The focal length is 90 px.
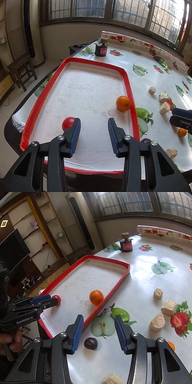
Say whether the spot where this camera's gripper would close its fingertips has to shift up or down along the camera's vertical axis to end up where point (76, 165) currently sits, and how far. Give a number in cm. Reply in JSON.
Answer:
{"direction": "down", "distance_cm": 8.4}

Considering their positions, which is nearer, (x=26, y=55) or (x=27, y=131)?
(x=27, y=131)

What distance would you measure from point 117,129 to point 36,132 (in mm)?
155

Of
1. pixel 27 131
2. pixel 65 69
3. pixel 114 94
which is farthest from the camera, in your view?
pixel 65 69

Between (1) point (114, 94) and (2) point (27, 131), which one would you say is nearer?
(2) point (27, 131)

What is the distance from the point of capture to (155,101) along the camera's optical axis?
25.8 cm

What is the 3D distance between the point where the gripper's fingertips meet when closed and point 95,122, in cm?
5.8

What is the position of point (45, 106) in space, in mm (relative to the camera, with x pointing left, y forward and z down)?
(115, 186, 23)

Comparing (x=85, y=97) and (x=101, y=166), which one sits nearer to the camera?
(x=101, y=166)

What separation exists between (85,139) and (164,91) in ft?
1.153

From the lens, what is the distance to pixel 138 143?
0.224 feet

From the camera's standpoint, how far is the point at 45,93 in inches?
7.28

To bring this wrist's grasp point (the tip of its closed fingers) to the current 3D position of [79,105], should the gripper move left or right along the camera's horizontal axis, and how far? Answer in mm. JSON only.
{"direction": "left", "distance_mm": 35}

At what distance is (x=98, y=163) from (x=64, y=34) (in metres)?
1.852

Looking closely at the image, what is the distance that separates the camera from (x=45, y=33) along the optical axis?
1349 mm

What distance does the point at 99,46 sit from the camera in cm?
37.6

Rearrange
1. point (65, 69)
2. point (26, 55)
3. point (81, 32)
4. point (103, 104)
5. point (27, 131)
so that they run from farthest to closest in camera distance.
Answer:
point (81, 32) → point (26, 55) → point (65, 69) → point (103, 104) → point (27, 131)

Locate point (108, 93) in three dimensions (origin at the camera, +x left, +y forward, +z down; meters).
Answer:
(-0.033, 0.247, -0.007)

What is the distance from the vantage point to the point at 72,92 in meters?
0.227

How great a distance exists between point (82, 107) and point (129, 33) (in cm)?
141.8

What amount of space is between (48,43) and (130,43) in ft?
5.832

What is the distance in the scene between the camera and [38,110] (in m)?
0.158

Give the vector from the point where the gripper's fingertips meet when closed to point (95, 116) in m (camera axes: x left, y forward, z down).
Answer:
(-0.002, 0.064, 0.009)

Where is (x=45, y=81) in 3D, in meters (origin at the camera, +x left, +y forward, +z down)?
(0.146, 0.233, -0.042)

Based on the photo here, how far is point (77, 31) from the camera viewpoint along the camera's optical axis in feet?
4.175

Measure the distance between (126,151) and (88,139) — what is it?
107 millimetres

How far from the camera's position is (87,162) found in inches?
5.08
